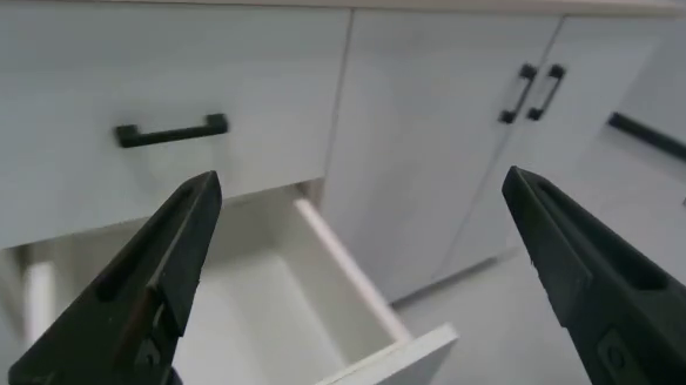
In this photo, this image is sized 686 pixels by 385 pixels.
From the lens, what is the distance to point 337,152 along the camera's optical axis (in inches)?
19.24

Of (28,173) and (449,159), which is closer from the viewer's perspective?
(28,173)

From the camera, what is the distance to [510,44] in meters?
0.55

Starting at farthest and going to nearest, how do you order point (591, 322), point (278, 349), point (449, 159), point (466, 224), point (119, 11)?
point (466, 224) → point (449, 159) → point (278, 349) → point (119, 11) → point (591, 322)

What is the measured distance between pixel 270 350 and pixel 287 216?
0.565ft

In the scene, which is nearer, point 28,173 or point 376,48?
point 28,173

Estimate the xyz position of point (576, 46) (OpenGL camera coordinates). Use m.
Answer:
(0.382, 0.240, -0.652)

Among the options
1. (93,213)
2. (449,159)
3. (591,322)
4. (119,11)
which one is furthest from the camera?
(449,159)

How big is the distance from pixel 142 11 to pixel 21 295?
30.6 cm

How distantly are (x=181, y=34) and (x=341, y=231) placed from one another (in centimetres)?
37.6

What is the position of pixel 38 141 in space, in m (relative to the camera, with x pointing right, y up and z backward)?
(-0.233, 0.039, -0.292)

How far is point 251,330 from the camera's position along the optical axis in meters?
0.50

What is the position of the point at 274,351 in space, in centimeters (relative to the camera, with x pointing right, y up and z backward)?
(-8.8, -20.0, -48.7)

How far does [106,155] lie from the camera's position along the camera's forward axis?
0.33 metres

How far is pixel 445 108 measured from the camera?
564 millimetres

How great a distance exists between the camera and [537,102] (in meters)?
0.71

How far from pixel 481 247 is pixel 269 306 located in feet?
2.14

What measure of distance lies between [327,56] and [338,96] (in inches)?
2.11

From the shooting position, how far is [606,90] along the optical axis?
820mm

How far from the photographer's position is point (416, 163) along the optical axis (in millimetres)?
612

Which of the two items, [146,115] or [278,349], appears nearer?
[146,115]

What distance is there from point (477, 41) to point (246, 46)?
0.31 meters

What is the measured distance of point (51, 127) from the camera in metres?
0.29
